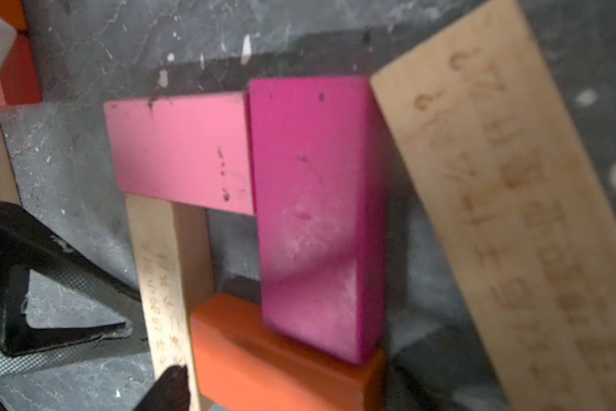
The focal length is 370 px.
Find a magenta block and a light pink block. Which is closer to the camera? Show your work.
Magenta block: pixel (319, 131), depth ≈ 7.6 cm
Light pink block: pixel (177, 138), depth ≈ 10.1 cm
Compare the depths: 7.6 < 10.1
Answer: magenta block
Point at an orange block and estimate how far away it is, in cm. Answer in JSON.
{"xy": [312, 398], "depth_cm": 9.2}
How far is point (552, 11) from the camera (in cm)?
6.2
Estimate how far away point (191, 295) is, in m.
0.121
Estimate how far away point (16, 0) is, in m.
0.161
